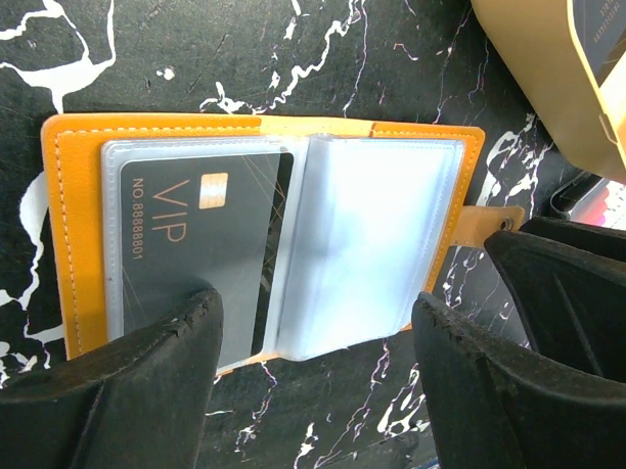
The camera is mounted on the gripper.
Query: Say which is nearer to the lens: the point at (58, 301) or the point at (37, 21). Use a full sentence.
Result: Of the point at (58, 301) and the point at (37, 21), the lower depth value goes to the point at (37, 21).
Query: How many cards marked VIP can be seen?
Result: One
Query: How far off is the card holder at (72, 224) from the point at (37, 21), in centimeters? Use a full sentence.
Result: The vector from the point at (37, 21) to the card holder at (72, 224) has a length of 5cm.
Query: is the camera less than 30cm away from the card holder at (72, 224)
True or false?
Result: True.
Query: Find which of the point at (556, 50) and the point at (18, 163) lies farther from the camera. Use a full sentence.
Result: Of the two, the point at (556, 50) and the point at (18, 163), the farther is the point at (556, 50).
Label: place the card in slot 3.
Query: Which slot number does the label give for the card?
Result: The label says the card goes in slot 3.
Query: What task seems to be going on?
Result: Handling cards in a card holder
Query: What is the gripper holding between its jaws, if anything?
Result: Nothing, the jaws are open
